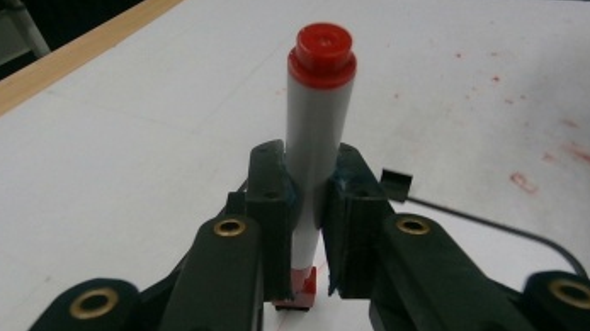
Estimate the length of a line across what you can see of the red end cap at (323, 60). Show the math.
Real size ~ 1.2 cm
Edges: (323, 24), (323, 89)
Size in pixels = 89 - 24 = 65 px
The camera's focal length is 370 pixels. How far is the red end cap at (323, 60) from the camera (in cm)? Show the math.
Depth = focal length * real size / size in pixels = 370 * 1.2 / 65 = 6.8 cm
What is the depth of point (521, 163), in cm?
20.3
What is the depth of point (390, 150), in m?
0.218
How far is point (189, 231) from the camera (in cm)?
18.8
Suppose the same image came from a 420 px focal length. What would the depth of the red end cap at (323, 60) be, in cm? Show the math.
Depth = focal length * real size / size in pixels = 420 * 1.2 / 65 = 7.8 cm
